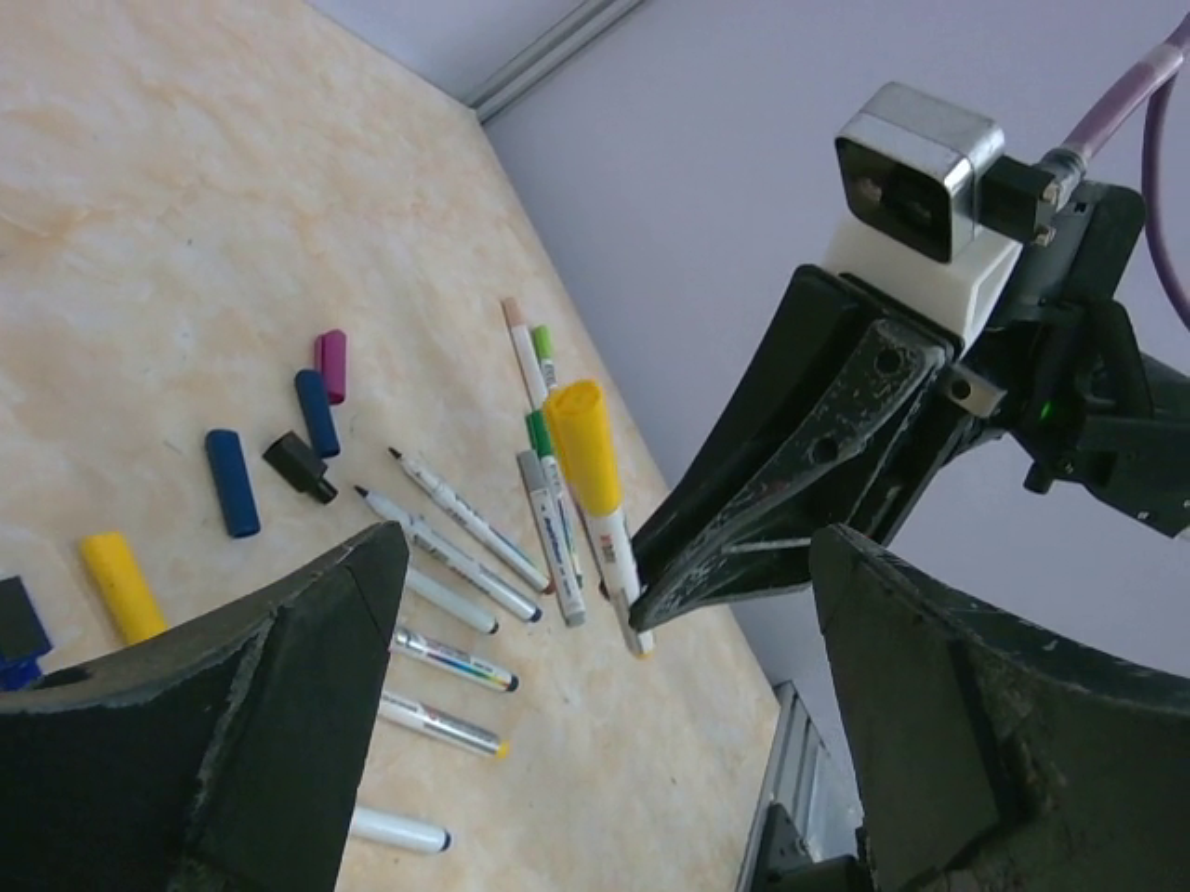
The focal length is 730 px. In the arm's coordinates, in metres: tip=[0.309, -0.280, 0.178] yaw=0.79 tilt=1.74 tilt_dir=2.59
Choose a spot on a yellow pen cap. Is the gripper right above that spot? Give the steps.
Yellow pen cap: at (108, 558)
Going straight down, the gripper lands at: (148, 801)
Gap right in the image ~ -0.052 m
Gap up in the image ~ 0.047 m
Image right, in the arm's axes = (cos(yaw), sin(yaw)) = (cos(0.79), sin(0.79)) = (0.704, 0.710)
Image up, in the arm's axes = (-sin(yaw), cos(yaw)) = (-0.710, 0.704)
Move = gap right * image right + gap up * image up = -0.052 * (0.704, 0.710) + 0.047 * (-0.710, 0.704) = (-0.070, -0.004) m
Goal = tip + move = (0.309, -0.280) + (-0.070, -0.004) = (0.239, -0.284) m
Distance to move = sqrt((-0.070)**2 + (-0.004)**2) = 0.070 m
Lined up (within 0.02 m)? 0.070 >= 0.02, so no
